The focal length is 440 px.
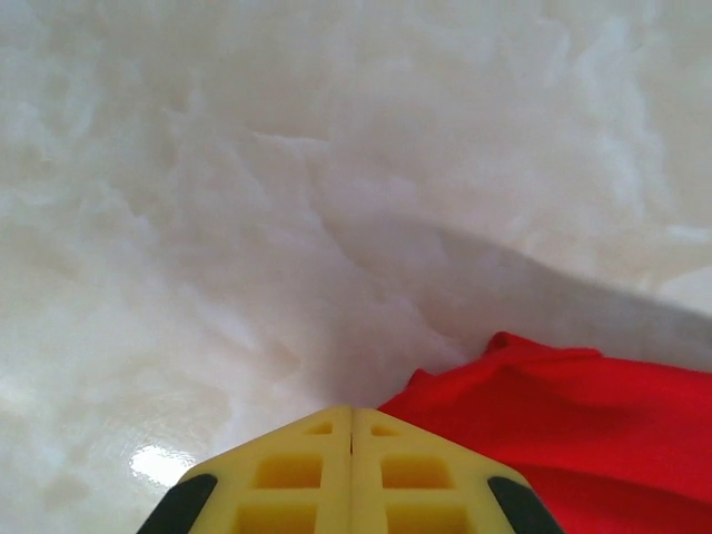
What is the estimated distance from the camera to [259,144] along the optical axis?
5.21 inches

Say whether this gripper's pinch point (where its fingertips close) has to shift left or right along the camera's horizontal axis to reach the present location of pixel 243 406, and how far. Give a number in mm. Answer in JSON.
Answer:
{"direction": "left", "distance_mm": 34}

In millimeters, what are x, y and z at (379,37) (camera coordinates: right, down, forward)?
(10, -71, 133)

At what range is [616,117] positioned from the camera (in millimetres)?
137

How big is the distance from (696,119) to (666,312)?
62 mm

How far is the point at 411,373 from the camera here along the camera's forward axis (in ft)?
0.452

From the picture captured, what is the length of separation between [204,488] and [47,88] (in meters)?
0.129

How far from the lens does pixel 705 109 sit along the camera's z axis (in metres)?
0.138

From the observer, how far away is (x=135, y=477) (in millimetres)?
135

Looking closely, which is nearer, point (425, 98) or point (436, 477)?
point (436, 477)

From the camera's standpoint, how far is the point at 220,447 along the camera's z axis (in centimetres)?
13.6

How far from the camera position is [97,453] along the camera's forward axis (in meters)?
0.134

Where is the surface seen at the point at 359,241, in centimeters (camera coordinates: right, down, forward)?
(0.3, -0.9, 13.5)

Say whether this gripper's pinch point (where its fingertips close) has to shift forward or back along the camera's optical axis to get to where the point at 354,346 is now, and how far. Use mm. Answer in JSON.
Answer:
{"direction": "forward", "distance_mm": 43}

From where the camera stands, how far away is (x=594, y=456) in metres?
0.136

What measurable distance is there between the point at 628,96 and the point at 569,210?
4.1 cm

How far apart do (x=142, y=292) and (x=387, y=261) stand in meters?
0.075

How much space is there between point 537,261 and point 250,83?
0.104 metres

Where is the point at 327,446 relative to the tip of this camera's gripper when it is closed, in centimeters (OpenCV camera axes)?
(-0.4, -0.5, -2.0)

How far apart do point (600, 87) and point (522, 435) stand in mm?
112

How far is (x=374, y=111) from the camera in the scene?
134 millimetres

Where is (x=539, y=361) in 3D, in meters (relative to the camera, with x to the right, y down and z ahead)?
(0.059, 0.028, 0.134)

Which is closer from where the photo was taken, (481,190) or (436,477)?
(436,477)

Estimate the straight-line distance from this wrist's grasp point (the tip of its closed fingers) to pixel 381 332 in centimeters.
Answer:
4.7

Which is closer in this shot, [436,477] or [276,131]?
[436,477]
